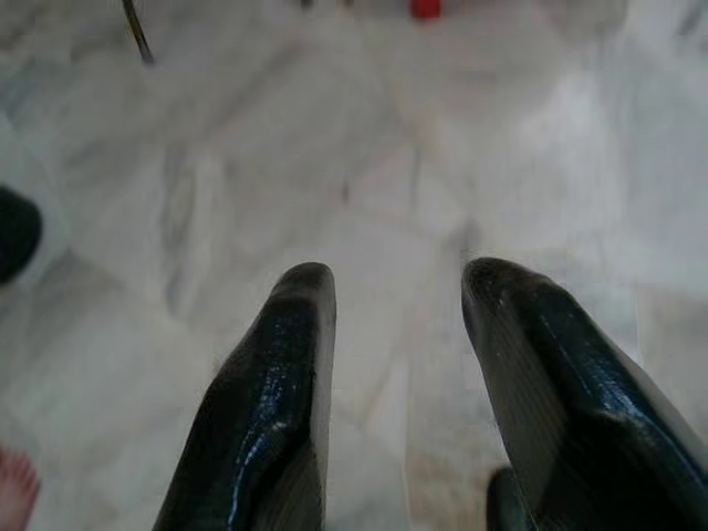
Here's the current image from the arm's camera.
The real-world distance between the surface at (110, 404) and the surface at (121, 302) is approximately 19.9 centimeters.
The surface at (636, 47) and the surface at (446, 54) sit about 34.4 centimeters from each other.
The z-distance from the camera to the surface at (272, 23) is 100.9 centimeters.
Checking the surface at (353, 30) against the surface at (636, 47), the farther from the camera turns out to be the surface at (353, 30).
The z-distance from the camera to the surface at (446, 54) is 87.8 centimeters.
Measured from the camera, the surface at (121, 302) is 91.5 centimeters away.
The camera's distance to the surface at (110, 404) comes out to 86.9 centimeters.
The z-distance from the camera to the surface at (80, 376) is 90.2 centimeters.
